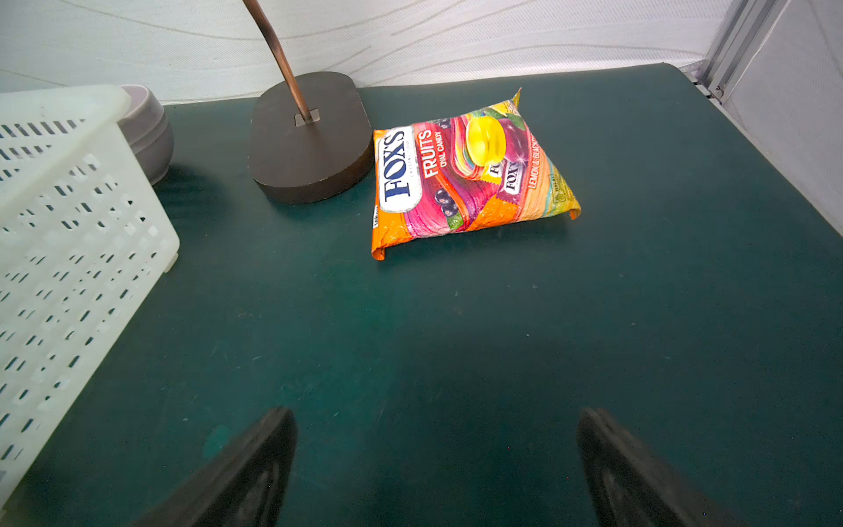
To line up with the colourful candy bag @ <469, 173>, the gripper must shift right.
In the pointing direction, the distance still to close between the jaws and the colourful candy bag @ <469, 173> is 170 millimeters.
From the hand camera's perspective, the colourful candy bag @ <469, 173> is offset from the gripper centerline by 40 millimeters up.
